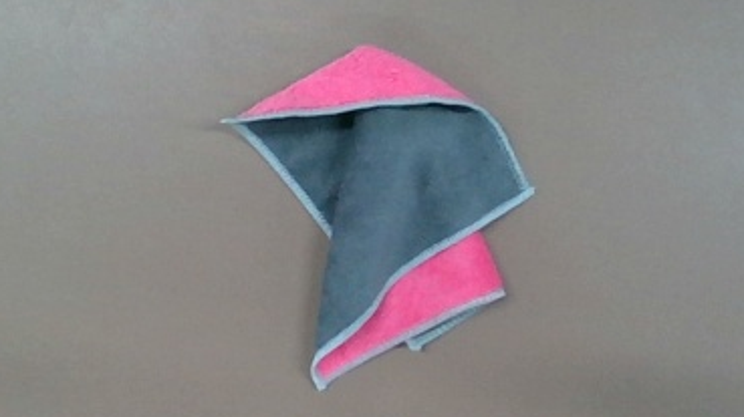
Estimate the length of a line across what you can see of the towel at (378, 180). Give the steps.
True size ≈ 19.8 cm
Edge pixels: (330, 63), (442, 333)
Apparent size = √((442 - 330)² + (333 - 63)²) = 292 px
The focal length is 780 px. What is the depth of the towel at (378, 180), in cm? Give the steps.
Depth = focal length × true size / apparent size = 780 × 19.8 / 292 = 52.9 cm
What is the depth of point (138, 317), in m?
0.564
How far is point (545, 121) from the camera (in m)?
0.514
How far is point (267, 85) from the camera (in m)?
0.524
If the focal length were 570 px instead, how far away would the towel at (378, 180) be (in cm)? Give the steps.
Depth = focal length × true size / apparent size = 570 × 19.8 / 292 = 38.7 cm
